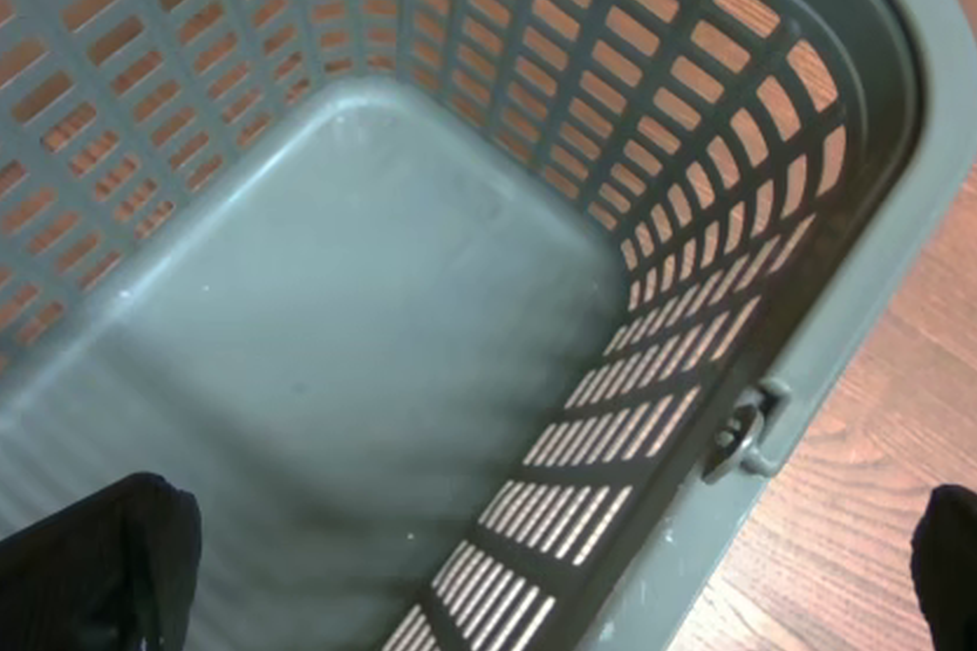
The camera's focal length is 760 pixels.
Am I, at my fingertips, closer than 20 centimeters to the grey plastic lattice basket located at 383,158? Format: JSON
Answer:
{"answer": false}
